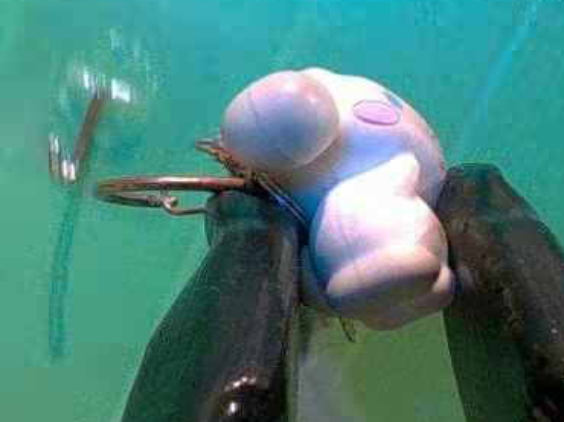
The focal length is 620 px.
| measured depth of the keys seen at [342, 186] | 8.9 centimeters |
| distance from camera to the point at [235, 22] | 15.0 centimeters |
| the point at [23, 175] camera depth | 16.7 centimeters |
